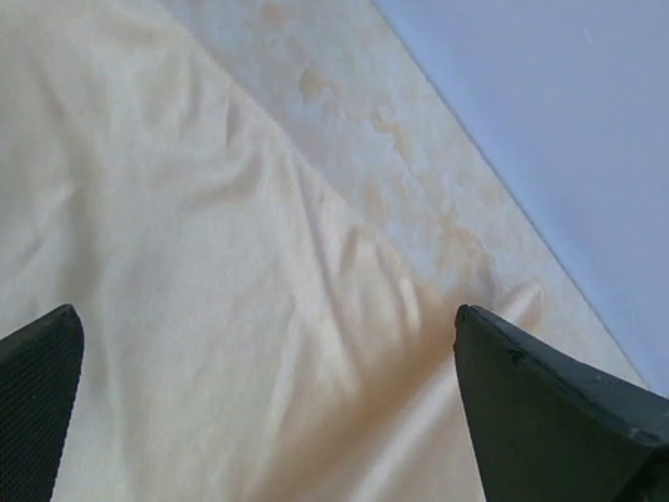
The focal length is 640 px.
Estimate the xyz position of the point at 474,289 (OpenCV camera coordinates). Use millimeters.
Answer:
(92, 25, 440)

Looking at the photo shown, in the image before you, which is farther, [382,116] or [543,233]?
[543,233]

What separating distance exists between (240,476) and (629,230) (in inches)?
18.03

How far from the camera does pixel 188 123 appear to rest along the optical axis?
249mm

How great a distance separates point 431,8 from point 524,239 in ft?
0.67

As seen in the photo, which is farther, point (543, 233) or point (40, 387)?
point (543, 233)

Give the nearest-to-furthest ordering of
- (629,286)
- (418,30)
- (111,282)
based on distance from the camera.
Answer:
1. (111,282)
2. (418,30)
3. (629,286)

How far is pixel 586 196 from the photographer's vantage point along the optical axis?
1.817 ft

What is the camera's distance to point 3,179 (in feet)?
0.60

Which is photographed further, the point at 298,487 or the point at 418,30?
the point at 418,30

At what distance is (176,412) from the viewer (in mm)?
227

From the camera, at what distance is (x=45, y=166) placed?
19.5 cm

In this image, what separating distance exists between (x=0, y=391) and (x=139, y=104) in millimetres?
153

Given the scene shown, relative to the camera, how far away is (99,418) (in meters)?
0.20

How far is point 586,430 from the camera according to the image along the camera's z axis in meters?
0.09

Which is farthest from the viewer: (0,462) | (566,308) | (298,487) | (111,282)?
(566,308)

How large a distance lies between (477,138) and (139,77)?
1.043 ft

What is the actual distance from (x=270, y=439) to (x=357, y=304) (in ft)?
0.29

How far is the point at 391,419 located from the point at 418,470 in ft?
0.12

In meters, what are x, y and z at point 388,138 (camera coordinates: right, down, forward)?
(0.030, -0.065, 0.375)

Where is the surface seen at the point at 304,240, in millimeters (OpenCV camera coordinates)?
(-15, -5, 299)

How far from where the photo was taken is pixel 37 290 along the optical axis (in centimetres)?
18.9

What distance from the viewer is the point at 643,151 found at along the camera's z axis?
1.628 ft
